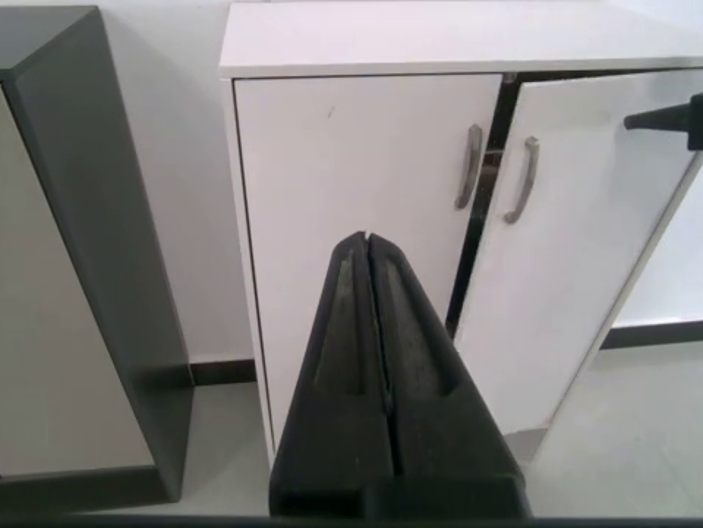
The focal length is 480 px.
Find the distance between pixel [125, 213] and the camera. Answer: 70 centimetres or so.
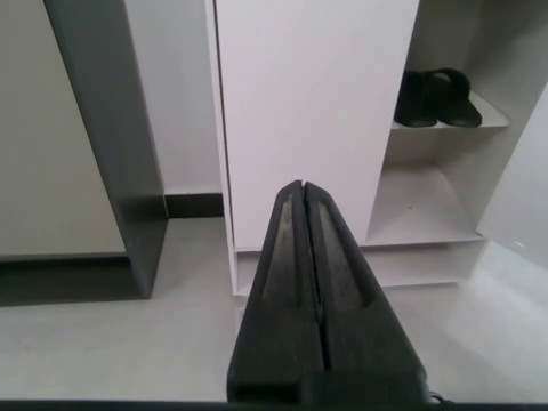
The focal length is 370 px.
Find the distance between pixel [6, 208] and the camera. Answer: 62 centimetres or so.
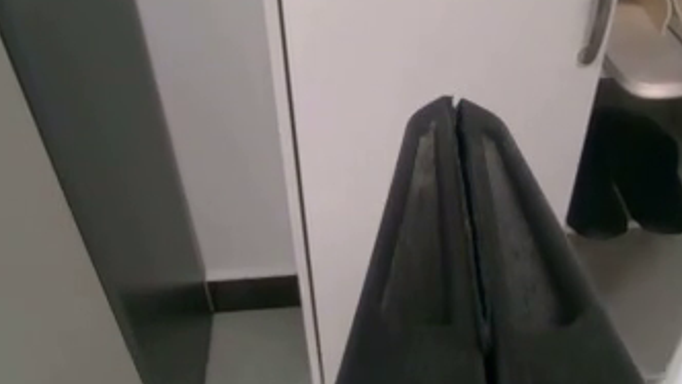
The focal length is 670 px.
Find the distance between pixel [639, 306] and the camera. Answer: 93 centimetres or so.
